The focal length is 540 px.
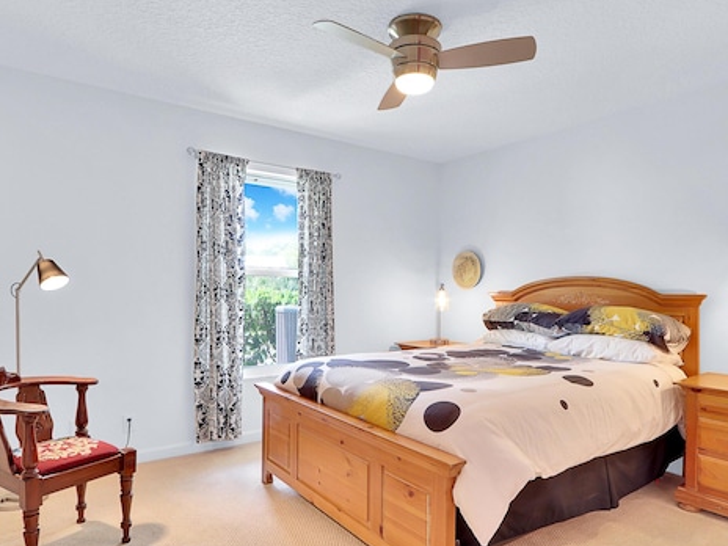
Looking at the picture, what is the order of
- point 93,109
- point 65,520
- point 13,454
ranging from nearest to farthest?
1. point 13,454
2. point 65,520
3. point 93,109

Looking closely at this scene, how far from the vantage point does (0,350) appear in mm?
3621

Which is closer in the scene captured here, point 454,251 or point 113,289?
point 113,289

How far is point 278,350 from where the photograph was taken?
5017mm

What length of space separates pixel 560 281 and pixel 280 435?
2570 millimetres

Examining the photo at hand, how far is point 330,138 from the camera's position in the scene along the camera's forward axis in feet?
16.6

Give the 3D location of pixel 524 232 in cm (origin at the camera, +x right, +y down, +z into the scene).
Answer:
(149, -37, 493)

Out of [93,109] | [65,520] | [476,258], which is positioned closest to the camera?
[65,520]

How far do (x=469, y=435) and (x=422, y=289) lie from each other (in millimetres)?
3527

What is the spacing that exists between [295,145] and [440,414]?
3173 millimetres

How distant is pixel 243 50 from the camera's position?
3.19 metres

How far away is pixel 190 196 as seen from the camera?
14.1 feet

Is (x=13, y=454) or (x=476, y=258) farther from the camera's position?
(x=476, y=258)

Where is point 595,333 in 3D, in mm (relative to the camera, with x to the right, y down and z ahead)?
(1618, 421, 3717)

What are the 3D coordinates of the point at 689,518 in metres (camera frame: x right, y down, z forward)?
(1.81, 1.36, 2.97)

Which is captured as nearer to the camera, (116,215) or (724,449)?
(724,449)

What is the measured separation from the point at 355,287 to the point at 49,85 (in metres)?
2.88

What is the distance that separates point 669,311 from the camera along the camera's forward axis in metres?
3.73

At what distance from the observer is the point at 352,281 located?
5209 mm

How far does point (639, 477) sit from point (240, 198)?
3463 millimetres

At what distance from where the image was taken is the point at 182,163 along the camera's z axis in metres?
4.27

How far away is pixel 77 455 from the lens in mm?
2645

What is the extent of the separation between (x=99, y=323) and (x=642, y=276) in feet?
12.9
